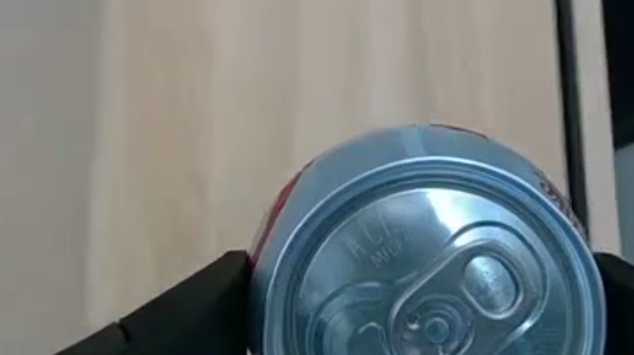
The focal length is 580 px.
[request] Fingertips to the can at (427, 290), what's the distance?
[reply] About 1.6 cm.
